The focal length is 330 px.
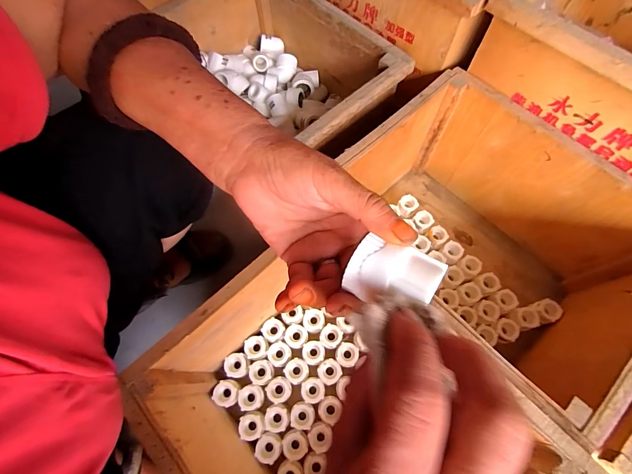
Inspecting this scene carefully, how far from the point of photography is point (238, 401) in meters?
0.532

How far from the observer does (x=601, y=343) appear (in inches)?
16.92

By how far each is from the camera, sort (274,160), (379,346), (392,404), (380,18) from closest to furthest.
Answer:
1. (392,404)
2. (379,346)
3. (274,160)
4. (380,18)

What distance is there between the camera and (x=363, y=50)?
0.583m

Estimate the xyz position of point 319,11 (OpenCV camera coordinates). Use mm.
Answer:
(7, -418, 610)

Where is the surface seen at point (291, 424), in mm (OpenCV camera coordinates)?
(-39, 294, 516)

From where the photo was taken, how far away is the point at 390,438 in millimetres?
114

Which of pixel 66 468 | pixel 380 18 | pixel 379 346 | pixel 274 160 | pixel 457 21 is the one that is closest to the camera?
pixel 379 346

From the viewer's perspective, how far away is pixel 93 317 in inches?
11.25

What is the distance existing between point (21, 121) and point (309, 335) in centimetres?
49.2

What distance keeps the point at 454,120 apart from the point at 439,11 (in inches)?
7.08

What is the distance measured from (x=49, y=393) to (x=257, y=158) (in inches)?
8.46

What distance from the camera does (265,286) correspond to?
44.1 cm

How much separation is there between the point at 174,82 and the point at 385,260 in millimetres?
183

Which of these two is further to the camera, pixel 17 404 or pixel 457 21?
pixel 457 21

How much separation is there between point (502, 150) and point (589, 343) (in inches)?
12.57

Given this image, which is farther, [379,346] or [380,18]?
[380,18]

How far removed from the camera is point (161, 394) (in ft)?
1.241

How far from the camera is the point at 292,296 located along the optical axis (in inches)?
7.01

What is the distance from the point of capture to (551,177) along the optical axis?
1.733 feet

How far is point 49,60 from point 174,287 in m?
0.467

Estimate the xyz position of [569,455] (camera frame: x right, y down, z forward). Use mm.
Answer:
(247, 213, 321)
